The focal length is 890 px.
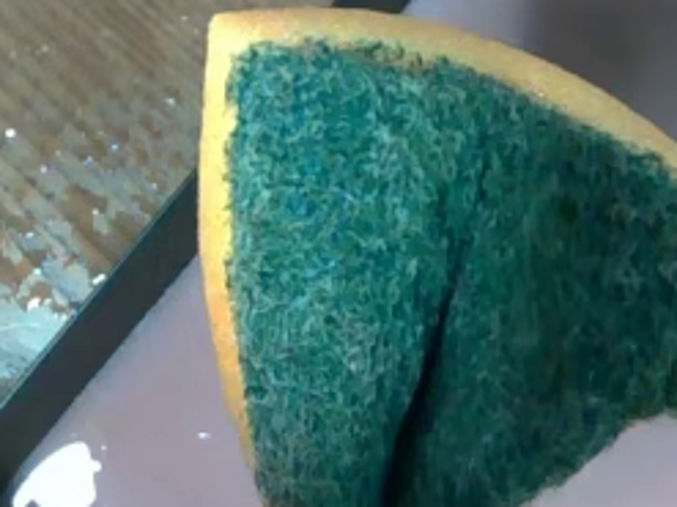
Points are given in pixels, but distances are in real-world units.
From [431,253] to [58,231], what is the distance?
183 millimetres

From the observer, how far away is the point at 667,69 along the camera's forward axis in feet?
0.769

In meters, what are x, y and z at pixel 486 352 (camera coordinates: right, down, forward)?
(0.013, 0.009, 0.078)

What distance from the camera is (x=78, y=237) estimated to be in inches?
9.51

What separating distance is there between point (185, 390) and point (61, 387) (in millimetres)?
32

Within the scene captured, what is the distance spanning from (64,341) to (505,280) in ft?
0.489

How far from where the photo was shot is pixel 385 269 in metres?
0.078

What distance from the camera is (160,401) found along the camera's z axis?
9.40 inches

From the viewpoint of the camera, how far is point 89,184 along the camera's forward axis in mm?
241

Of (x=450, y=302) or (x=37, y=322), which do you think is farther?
(x=37, y=322)

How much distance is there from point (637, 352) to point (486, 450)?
0.016 metres

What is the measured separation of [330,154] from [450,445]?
2.7 centimetres

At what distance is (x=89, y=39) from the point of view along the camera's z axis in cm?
24.1

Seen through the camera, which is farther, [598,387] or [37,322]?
[37,322]

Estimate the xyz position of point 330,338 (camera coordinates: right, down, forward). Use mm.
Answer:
(-1, 7, 77)

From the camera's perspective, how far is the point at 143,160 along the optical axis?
241mm

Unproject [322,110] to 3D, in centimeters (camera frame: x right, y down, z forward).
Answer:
(-0.1, -1.3, 8.0)

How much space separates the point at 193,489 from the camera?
0.240 m

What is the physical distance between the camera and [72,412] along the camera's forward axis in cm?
23.8

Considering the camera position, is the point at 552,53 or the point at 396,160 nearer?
the point at 396,160
